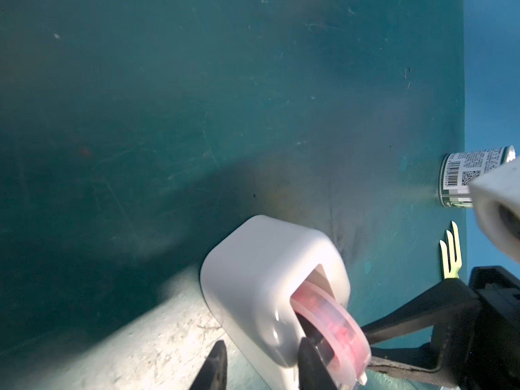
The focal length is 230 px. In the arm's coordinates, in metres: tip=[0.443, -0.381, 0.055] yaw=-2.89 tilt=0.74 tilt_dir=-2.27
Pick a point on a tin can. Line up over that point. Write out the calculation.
Tin can: at (463, 166)
Going straight down, the gripper lands at: (263, 330)
Gap right in the image ≈ 0.337 m
Gap up in the image ≈ 0.079 m
Image right, in the arm's axes = (cos(yaw), sin(yaw)) = (cos(-2.89), sin(-2.89)) = (-0.969, -0.249)
Image up, in the arm's axes = (-sin(yaw), cos(yaw)) = (0.249, -0.969)
Move = gap right · image right + gap up · image up = 0.337 · (-0.969, -0.249) + 0.079 · (0.249, -0.969) = (-0.307, -0.160) m
Target = tip + move = (0.443, -0.381) + (-0.307, -0.160) = (0.136, -0.541) m
Length of the move = √((-0.307)² + (-0.160)²) = 0.346 m
Lined up already (within 0.02 m)? 0.346 ≥ 0.02, so no
